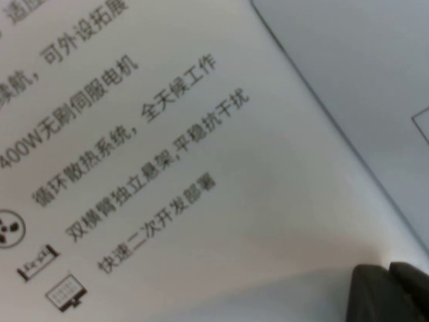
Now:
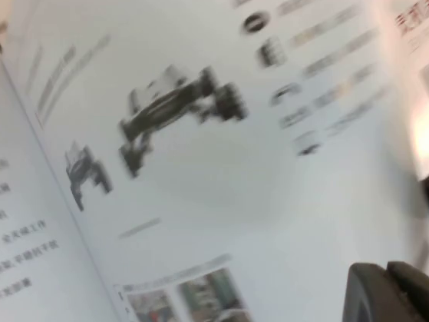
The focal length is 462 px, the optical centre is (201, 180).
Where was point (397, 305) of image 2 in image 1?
on the gripper
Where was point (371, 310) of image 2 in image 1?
on the gripper
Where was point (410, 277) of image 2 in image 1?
on the gripper
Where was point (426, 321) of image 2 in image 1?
on the gripper
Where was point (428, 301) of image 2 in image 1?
on the gripper
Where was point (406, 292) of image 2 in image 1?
on the gripper
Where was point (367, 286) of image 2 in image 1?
on the gripper
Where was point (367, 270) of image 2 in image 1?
on the gripper
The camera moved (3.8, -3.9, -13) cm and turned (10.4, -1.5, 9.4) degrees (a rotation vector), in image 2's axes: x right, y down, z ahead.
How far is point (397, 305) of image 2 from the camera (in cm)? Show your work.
Match in image 1: it moves with the camera, so can't triangulate
Depth by eye ≈ 8.9 cm
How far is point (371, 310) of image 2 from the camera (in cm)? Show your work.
Match in image 1: it moves with the camera, so can't triangulate
Depth by eye ≈ 9.0 cm
